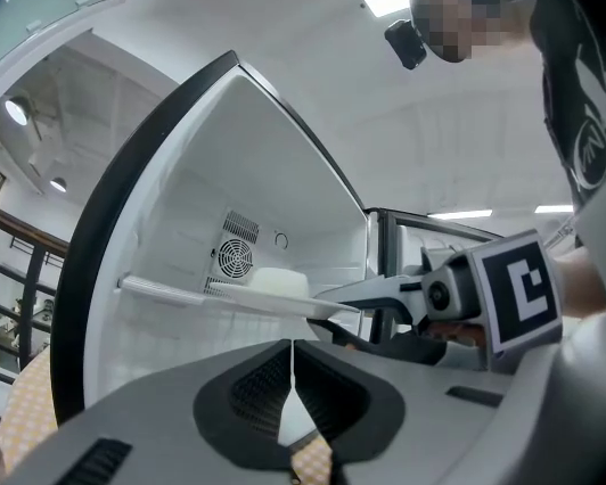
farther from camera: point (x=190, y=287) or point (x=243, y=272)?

point (x=243, y=272)

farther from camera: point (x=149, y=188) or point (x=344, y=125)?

point (x=344, y=125)

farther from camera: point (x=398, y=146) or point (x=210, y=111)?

point (x=398, y=146)

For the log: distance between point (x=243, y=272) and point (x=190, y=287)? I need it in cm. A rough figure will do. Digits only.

11

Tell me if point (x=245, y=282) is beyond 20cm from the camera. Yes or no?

yes

